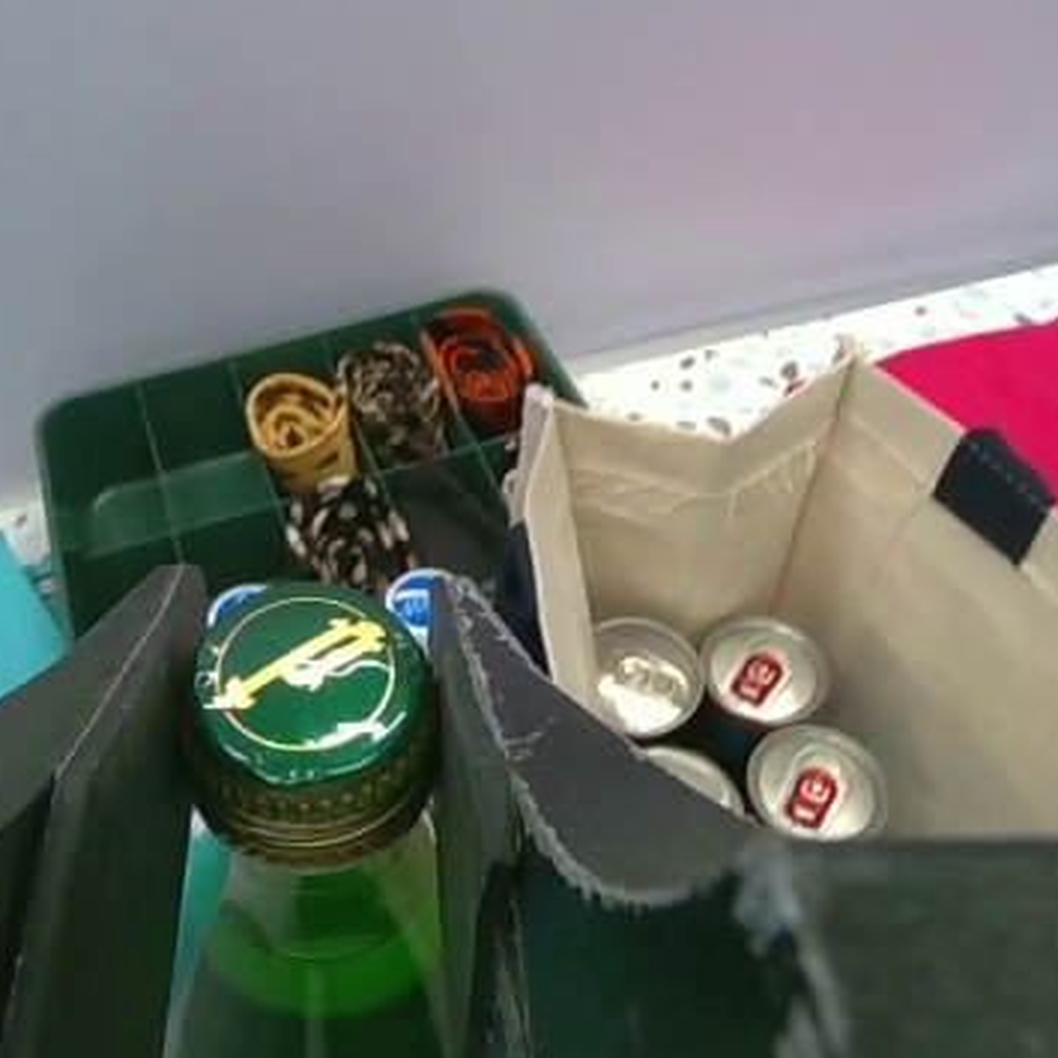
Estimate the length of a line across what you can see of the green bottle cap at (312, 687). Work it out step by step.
True span ~ 2.8 cm
Edges: (312, 587), (312, 865)
Span in the image = 865 - 587 = 278 px
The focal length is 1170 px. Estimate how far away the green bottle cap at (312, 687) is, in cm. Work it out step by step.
Depth = focal length * true span / span in the image = 1170 * 2.8 / 278 = 11.8 cm
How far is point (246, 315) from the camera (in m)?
0.737
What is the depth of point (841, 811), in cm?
43.3
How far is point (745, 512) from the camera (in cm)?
43.6
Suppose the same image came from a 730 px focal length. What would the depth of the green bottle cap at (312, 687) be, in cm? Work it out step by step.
Depth = focal length * true span / span in the image = 730 * 2.8 / 278 = 7.4 cm
